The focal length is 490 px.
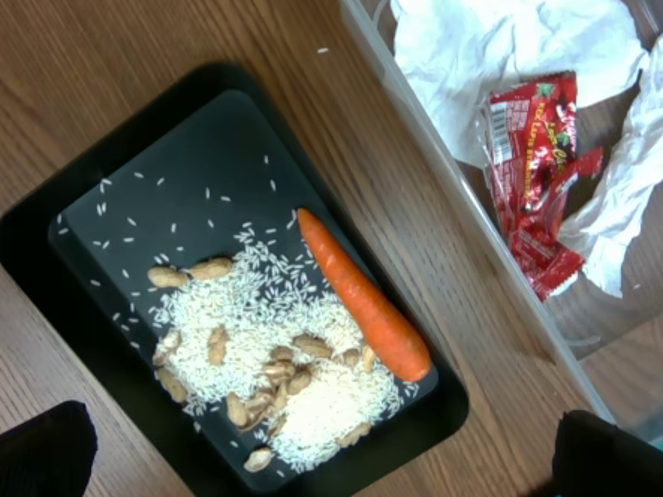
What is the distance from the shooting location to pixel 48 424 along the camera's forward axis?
80 mm

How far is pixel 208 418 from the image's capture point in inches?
13.74

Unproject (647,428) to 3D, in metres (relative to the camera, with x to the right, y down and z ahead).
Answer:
(0.234, 0.134, 0.357)

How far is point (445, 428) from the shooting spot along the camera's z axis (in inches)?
12.66

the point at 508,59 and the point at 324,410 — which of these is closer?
the point at 508,59

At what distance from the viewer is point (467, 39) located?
0.970 ft

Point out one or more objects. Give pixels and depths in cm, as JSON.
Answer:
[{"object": "tapered orange carrot", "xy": [361, 298], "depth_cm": 31.4}]

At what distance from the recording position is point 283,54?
0.305m

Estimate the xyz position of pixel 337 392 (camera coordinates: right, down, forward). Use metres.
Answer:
(0.004, 0.102, 0.342)

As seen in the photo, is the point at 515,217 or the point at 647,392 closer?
the point at 515,217

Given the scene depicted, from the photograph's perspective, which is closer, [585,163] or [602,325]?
[585,163]

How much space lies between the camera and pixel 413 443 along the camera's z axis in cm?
32.7

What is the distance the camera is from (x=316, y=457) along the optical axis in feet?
1.163

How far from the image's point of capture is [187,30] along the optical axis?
30.0 centimetres

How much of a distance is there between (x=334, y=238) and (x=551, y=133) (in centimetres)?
14.6

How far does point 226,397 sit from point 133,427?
2.88 inches

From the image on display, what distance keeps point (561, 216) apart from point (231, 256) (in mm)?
214

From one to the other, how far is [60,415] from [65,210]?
27.5 cm
